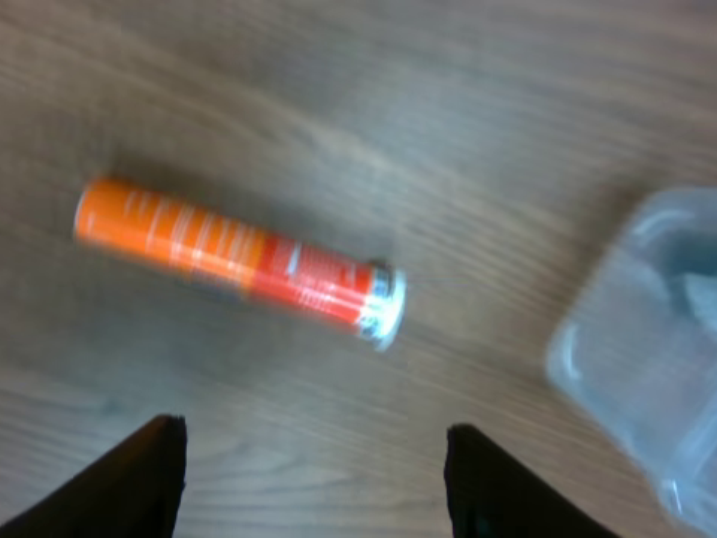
Question: Check whether the distance from the camera to pixel (x=269, y=221) is below 0.1 m. Write 1 for yes and 0 for no.
Answer: 0

Question: How much farther from the camera is pixel (x=451, y=405) than pixel (x=169, y=489)?
Answer: 0.178 m.

Question: camera to pixel (x=124, y=505) distance pls
Answer: 0.066 m.

Question: Range to pixel (x=519, y=320)?
Answer: 0.259 m.

Question: Give me the range from the camera to pixel (x=242, y=295).
Answer: 0.228 m.

Question: How far from the camera would you say pixel (x=542, y=435) is?
Answer: 0.277 m.

Question: Let me check the distance from pixel (x=519, y=320) to pixel (x=124, y=505).
Answer: 0.226 m.

